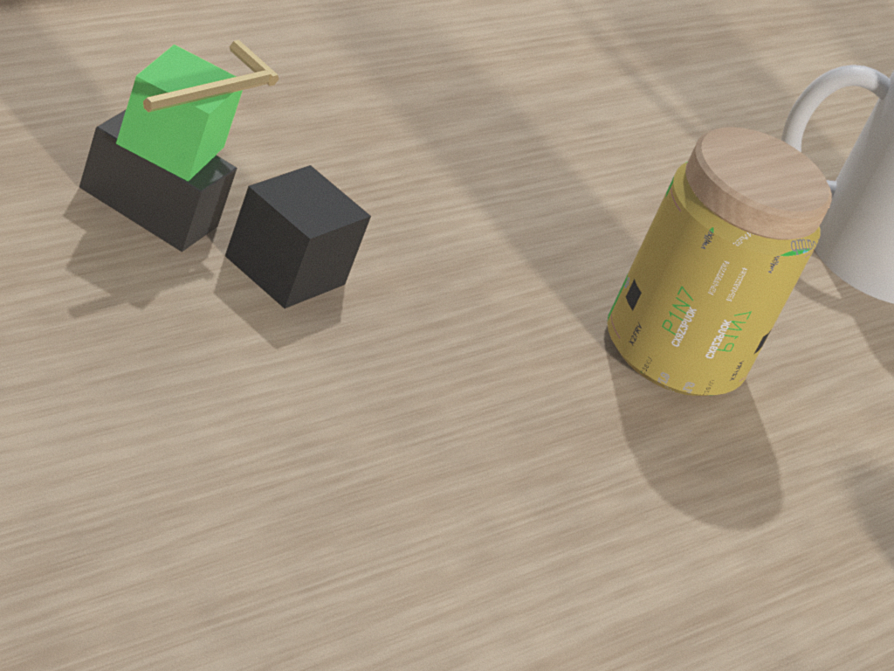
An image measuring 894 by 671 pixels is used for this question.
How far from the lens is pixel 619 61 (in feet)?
4.028

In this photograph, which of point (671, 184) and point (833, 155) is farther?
point (833, 155)

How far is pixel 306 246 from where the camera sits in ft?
3.107

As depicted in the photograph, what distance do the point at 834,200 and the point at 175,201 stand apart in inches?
13.69

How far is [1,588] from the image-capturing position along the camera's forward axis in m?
0.793

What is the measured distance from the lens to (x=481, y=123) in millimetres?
1133

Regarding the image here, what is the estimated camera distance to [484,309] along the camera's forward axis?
1.013 m

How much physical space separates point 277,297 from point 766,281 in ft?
0.676

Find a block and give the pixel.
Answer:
(155, 189)

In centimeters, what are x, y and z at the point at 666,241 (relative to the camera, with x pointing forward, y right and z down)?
(97.8, 9.3, -4.0)

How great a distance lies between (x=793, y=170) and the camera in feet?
3.213

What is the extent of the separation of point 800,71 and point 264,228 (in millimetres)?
438

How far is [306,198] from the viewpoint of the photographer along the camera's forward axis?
38.02 inches

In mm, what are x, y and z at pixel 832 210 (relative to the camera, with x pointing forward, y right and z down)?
(1132, 189, -62)

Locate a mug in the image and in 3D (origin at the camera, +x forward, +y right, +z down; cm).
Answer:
[858, 184], at (111.3, 19.9, -7.3)

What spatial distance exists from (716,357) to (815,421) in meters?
0.067

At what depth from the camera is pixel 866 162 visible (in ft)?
3.634

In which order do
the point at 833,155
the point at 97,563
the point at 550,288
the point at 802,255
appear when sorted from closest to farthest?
the point at 97,563 < the point at 802,255 < the point at 550,288 < the point at 833,155

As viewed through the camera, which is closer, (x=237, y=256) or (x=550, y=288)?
(x=237, y=256)
